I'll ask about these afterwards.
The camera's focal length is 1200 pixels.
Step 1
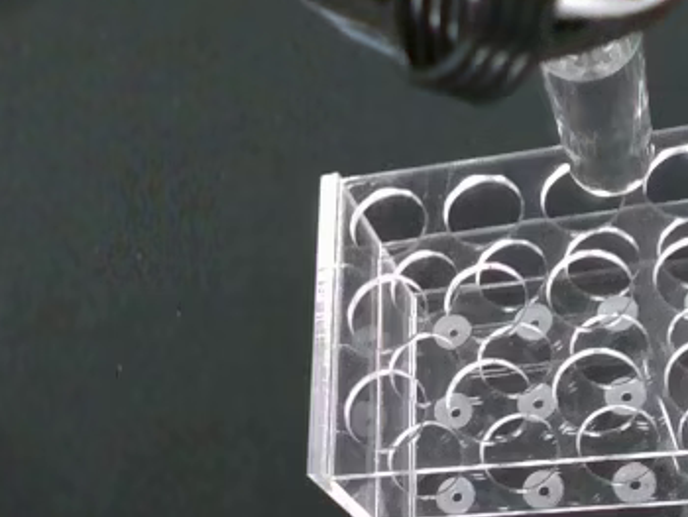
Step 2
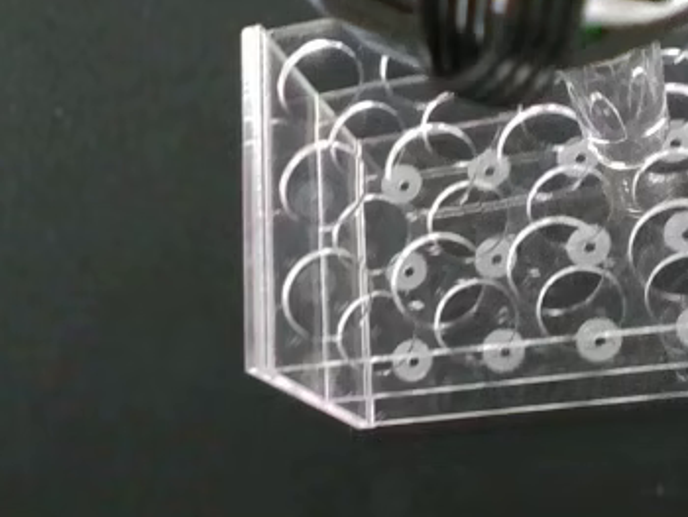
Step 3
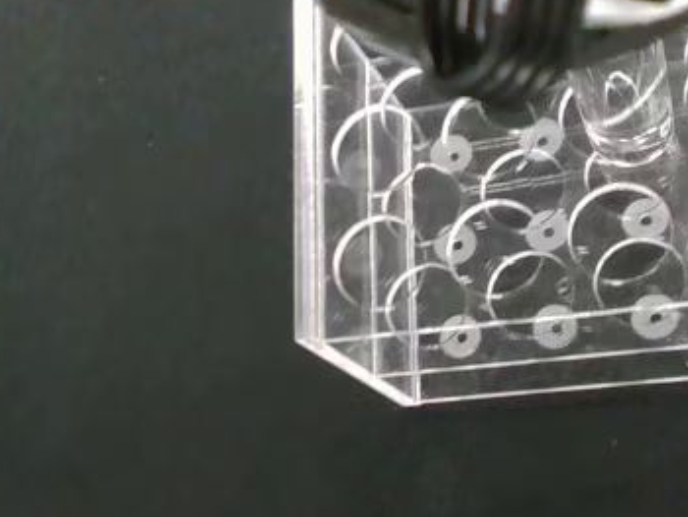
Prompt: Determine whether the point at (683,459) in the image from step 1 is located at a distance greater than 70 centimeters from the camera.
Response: no

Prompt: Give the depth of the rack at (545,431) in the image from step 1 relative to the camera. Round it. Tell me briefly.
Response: Around 32 centimeters.

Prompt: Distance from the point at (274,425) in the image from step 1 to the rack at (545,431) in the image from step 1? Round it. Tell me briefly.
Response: approx 8 centimeters

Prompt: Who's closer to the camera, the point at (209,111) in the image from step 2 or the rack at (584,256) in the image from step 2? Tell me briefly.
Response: The rack at (584,256) in the image from step 2 is nearer.

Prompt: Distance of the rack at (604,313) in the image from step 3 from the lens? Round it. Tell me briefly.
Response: I'd say 29 centimeters.

